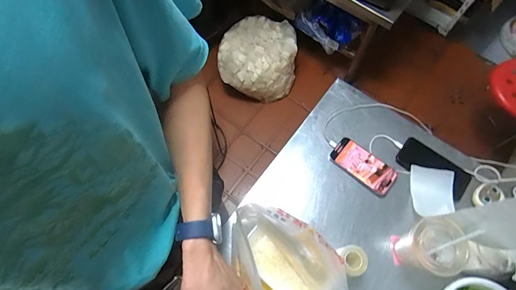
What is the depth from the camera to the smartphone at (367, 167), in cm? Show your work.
Edge pixels: (336, 145), (391, 187)
Real size across the view ≈ 15.4 cm
Size in pixels = √((391 − 336)² + (187 − 145)²) = 69 px
Focal length ≈ 320 px
Depth = focal length × real size / size in pixels = 320 × 15.4 / 69 = 71.4 cm
